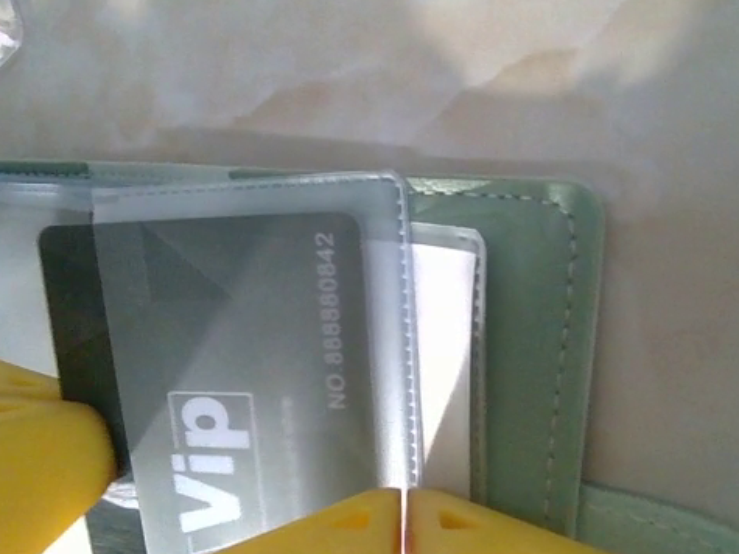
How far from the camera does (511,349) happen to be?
0.084 m

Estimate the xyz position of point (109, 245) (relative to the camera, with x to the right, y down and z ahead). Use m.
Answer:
(-0.041, -0.005, 0.099)

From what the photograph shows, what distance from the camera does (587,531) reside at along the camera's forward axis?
0.275 feet

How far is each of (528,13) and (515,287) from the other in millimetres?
36

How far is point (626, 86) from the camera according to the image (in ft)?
0.240

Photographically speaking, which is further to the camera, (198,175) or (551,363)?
(198,175)

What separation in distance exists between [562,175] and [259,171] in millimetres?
49

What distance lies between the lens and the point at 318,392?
3.70 inches

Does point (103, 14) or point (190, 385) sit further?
point (103, 14)

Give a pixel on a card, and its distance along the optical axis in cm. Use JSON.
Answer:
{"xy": [66, 298], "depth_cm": 10.3}

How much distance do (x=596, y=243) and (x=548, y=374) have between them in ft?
0.062

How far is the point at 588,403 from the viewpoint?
81 millimetres

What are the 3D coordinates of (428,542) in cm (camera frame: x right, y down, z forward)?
(0.7, 3.2, 7.2)

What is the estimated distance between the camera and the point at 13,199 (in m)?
0.121

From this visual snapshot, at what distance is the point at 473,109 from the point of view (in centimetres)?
8.4

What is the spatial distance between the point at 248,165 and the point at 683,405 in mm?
77

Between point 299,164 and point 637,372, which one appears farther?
point 299,164

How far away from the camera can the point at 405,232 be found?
8.7 cm
